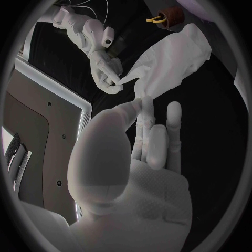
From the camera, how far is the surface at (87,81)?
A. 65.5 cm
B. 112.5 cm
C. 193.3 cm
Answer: B
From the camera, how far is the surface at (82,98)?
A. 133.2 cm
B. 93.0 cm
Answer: A
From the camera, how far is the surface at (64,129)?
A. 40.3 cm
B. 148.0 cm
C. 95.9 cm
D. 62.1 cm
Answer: C
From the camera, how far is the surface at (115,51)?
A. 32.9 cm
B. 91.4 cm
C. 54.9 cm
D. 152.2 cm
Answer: B
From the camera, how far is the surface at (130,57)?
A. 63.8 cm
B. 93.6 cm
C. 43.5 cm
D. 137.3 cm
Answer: B
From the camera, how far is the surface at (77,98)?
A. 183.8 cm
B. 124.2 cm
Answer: B
